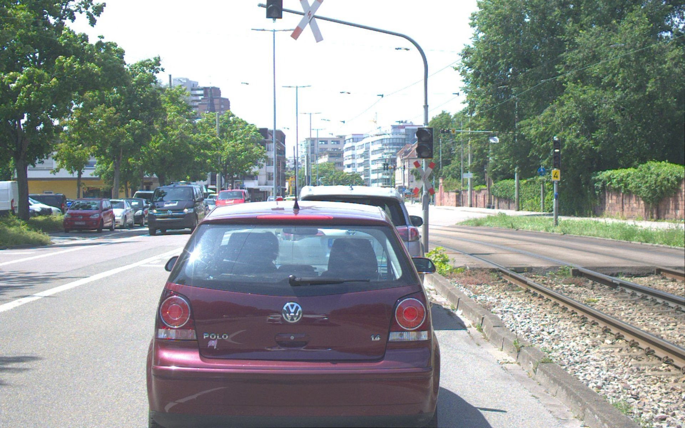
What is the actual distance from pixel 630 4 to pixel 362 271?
64.8 m

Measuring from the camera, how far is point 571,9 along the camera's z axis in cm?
6973

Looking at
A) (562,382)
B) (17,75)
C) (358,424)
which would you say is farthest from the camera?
(17,75)

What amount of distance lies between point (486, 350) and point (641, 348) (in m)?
1.55

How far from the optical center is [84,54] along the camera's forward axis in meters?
50.5

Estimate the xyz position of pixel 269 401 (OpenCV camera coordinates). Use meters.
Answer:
(-0.36, 0.96, 6.19)

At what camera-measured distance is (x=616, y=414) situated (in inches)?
317

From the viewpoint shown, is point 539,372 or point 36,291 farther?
point 36,291

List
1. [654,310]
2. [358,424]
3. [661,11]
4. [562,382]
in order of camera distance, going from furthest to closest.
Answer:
[661,11]
[654,310]
[562,382]
[358,424]

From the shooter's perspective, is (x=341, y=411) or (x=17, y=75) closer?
(x=341, y=411)

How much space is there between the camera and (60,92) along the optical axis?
46.5 metres

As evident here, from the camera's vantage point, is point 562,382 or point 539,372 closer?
point 562,382

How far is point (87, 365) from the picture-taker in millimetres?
10761

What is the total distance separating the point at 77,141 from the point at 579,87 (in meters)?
26.8

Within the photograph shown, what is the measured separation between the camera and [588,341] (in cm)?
1292

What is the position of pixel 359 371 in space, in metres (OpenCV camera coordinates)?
(0.10, 0.82, 6.24)

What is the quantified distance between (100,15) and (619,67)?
28.8 metres

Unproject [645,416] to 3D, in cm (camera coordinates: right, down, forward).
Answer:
(209, 141, 838)

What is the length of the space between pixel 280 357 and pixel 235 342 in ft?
0.80

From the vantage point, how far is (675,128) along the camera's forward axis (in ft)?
218

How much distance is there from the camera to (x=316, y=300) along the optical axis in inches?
248

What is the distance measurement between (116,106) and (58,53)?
12.1 metres

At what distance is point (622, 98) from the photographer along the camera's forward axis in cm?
6638
